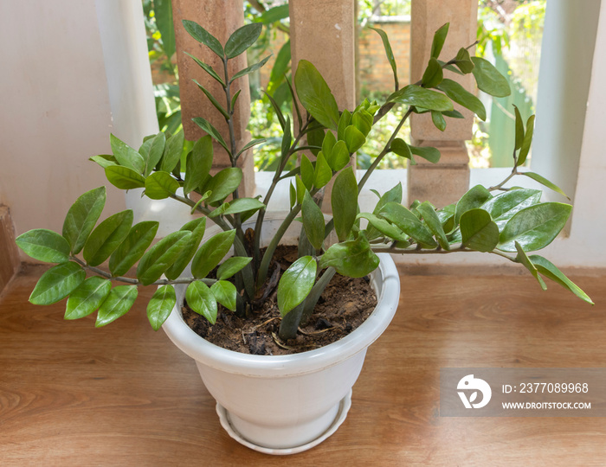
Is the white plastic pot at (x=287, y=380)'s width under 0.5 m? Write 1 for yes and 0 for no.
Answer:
1
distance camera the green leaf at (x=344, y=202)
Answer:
0.871 m
